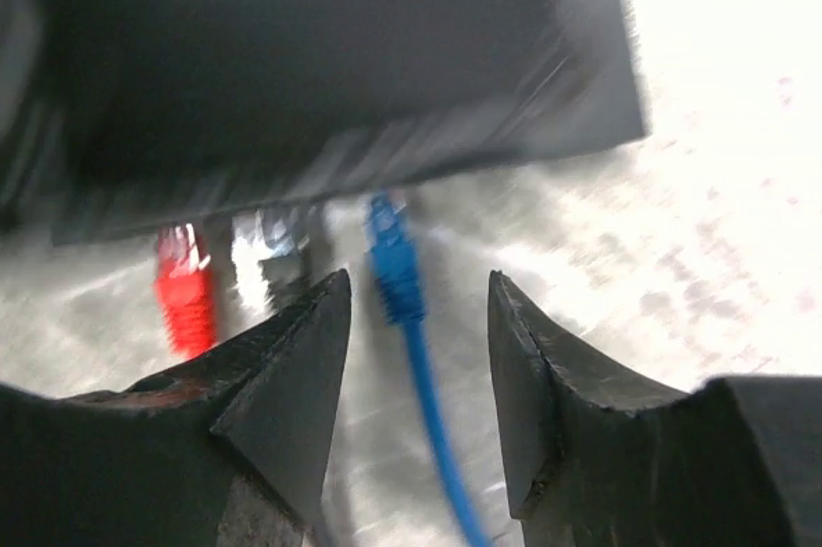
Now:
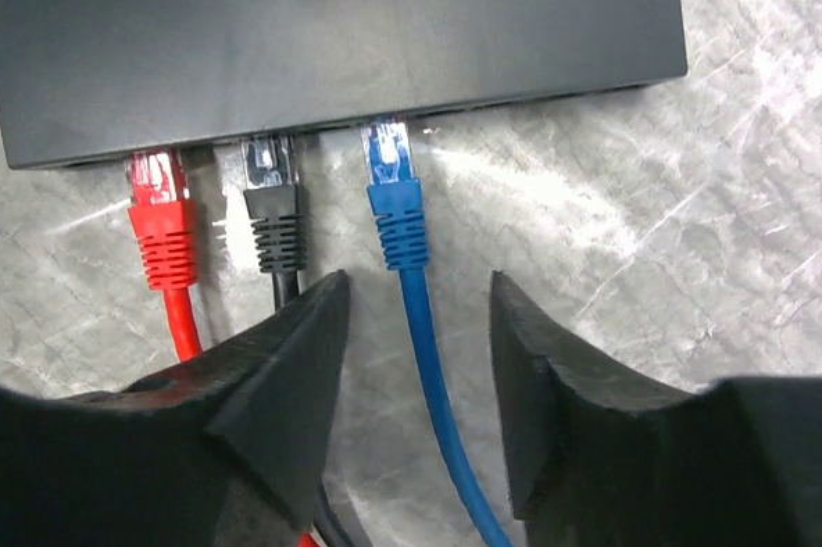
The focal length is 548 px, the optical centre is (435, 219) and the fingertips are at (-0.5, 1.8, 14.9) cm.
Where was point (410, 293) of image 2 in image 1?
[409, 345]
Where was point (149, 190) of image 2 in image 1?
[173, 262]
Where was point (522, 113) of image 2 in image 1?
[490, 190]
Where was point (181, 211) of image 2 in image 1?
[200, 283]
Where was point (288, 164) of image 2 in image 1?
[297, 232]
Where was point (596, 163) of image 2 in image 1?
[556, 235]
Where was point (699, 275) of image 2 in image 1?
[657, 338]
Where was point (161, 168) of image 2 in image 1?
[185, 239]
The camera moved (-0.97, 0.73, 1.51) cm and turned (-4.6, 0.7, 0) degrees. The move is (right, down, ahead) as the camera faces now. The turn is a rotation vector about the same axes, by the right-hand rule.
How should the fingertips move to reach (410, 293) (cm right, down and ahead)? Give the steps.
Same point in image 1: (409, 345)
Lens distortion: small
Without the rotation = (409, 345) rotated by (4.6, -0.7, 0) degrees = (403, 299)
Disparity in x = 403 - 410 = -7 px, too small to triangulate
Depth by eye ≈ 14.3 cm
Right of the camera = (x - centre x) · depth / focal length = (410 - 435) · 14.3 / 548 = -0.7 cm
Down from the camera = (y - centre y) · depth / focal length = (293 - 219) · 14.3 / 548 = 1.9 cm
From the fingertips = (right, down, depth) - fingertips = (-0.7, 1.9, 14.3) - (-0.5, 1.8, 14.9) = (-0.2, 0.1, -0.6) cm
Between the fingers? yes
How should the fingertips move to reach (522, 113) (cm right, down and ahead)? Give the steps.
Same point in image 1: (490, 190)
Lens distortion: small
Without the rotation = (490, 190) rotated by (4.6, -0.7, 0) degrees = (484, 146)
Disparity in x = 484 - 522 = -38 px
Pixels from centre = 484 - 435 = 49 px
Depth = (focal length · move right - pixels from centre · move ahead) / disparity = (548 · (-0.97) - 49 · 1.51) / (-38) = (-531.56 - 73.99) / (-38) = -605.55 / (-38) = 15.9 cm
Right of the camera = (x - centre x) · depth / focal length = (522 - 435) · 15.9 / 548 = 2.5 cm
Down from the camera = (y - centre y) · depth / focal length = (113 - 219) · 15.9 / 548 = -3.1 cm
From the fingertips = (right, down, depth) - fingertips = (2.5, -3.1, 15.9) - (-0.5, 1.8, 14.9) = (3.0, -4.9, 1.0) cm
Between the fingers? no
